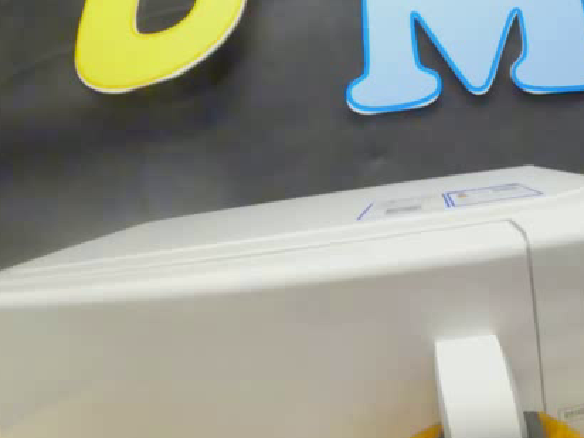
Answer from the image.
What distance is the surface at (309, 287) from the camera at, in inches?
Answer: 5.5 in
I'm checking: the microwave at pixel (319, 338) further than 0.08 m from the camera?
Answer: yep
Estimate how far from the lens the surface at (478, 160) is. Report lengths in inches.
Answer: 19.7 in
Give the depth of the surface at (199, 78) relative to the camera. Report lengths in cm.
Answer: 57.8 cm
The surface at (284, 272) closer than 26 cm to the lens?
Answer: yep
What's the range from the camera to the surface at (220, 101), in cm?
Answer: 57.4 cm
